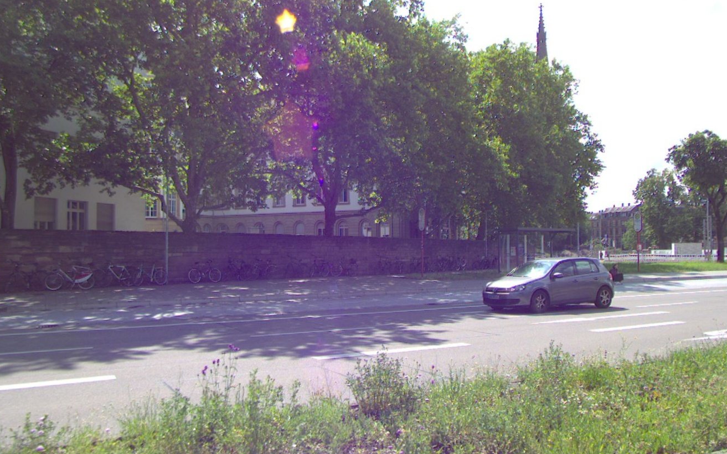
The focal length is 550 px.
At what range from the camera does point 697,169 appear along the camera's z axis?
47505 millimetres

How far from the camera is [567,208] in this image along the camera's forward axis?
57.0 m

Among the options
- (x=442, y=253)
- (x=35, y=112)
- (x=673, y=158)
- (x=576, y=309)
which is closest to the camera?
(x=576, y=309)

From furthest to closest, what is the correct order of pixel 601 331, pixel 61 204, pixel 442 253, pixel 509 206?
pixel 509 206 → pixel 442 253 → pixel 61 204 → pixel 601 331

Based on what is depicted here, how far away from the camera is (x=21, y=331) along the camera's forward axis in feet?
35.2

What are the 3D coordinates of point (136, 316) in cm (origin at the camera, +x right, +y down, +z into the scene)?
(-590, 223, 1374)

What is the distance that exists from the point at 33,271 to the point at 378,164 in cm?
1627

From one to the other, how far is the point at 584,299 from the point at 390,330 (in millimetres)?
9327

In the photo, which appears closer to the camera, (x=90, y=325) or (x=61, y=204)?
(x=90, y=325)

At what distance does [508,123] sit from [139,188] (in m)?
23.0

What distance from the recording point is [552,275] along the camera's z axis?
612 inches

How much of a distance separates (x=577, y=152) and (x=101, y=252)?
38.7 meters

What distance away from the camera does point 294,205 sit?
66.8 m

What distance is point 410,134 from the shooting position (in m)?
25.5

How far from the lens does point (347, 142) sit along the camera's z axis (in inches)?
980

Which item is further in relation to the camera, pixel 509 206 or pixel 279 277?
pixel 509 206

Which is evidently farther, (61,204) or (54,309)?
(61,204)

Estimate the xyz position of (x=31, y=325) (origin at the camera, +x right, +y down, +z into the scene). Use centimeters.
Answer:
(-750, 215, 1182)

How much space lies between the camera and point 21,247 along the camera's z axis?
63.9ft

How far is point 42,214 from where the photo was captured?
92.6ft

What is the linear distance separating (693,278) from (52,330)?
97.3 feet

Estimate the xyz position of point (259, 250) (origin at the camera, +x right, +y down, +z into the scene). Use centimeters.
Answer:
(-522, 112, 2693)

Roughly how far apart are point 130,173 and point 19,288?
6.25 meters
